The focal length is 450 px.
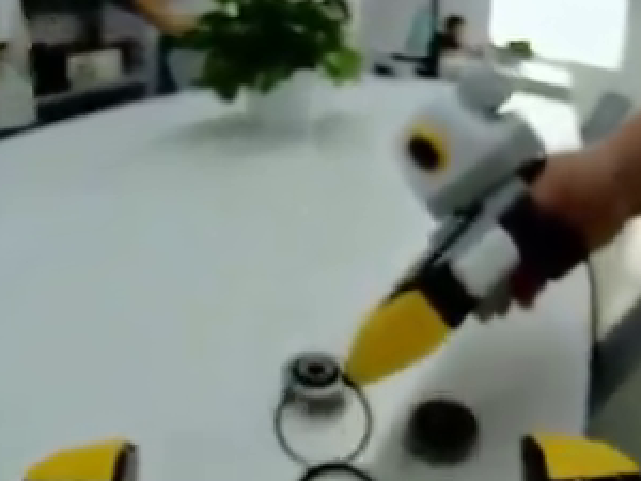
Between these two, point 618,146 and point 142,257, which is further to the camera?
point 142,257

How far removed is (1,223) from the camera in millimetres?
496

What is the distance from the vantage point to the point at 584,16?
12.515 ft

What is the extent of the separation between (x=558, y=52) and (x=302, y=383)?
505.7cm

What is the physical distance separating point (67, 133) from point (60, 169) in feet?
0.965

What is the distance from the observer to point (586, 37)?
3.889m

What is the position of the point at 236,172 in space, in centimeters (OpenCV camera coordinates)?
(-12.6, -10.2, 66.5)

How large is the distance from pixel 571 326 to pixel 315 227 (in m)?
0.287

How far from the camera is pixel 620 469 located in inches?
3.10

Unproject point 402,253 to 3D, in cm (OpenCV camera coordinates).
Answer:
(8.4, 1.3, 45.8)

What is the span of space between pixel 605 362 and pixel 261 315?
0.941ft

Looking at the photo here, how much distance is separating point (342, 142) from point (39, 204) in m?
0.536

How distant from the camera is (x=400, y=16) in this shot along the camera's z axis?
4.548 metres

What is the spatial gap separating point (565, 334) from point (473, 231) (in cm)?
19.7

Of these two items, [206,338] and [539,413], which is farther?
[206,338]

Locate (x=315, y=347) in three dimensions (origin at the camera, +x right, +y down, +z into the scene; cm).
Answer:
(-0.4, 7.8, 32.6)

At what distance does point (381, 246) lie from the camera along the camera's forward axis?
46.7 cm

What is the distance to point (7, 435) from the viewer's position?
0.223 meters

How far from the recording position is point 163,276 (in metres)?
0.404

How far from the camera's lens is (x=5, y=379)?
26.6cm

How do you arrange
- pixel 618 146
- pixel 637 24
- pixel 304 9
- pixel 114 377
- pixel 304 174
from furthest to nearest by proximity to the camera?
1. pixel 637 24
2. pixel 304 9
3. pixel 304 174
4. pixel 114 377
5. pixel 618 146

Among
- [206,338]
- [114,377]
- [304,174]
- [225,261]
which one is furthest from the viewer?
[304,174]

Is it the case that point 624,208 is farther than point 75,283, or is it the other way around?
point 75,283
